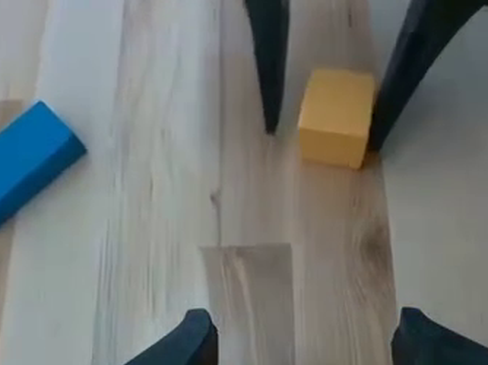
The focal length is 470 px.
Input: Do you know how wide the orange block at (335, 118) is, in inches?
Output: 1.1in
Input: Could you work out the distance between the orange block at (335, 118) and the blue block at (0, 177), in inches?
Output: 6.0in
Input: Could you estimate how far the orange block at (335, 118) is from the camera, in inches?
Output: 7.7in
